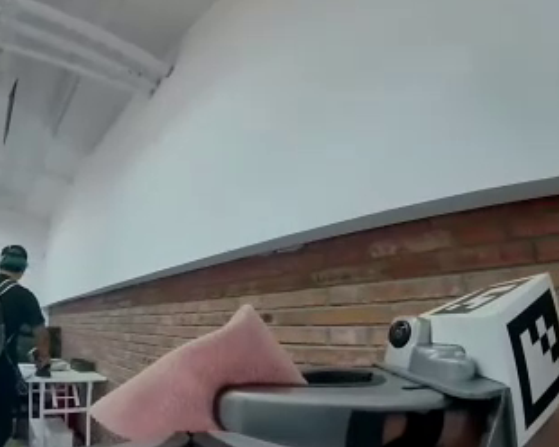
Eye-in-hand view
estimated 3D distance, the cloth seen at (x=192, y=374) to the spot at pixel (x=33, y=101): 331.0 centimetres.
depth reading for the cloth seen at (x=192, y=374): 10.9 centimetres.
the spot at pixel (x=256, y=354) depth from viewpoint: 12.1 centimetres.
the spot at pixel (x=350, y=226) to the spot at pixel (x=329, y=278) straight line: 18.9 centimetres.
the spot at pixel (x=249, y=229) or the spot at pixel (x=134, y=139) nearer camera: The spot at pixel (x=249, y=229).
measured depth of the spot at pixel (x=92, y=208): 222.3 centimetres.
camera depth of the spot at pixel (x=329, y=278): 87.9 centimetres.
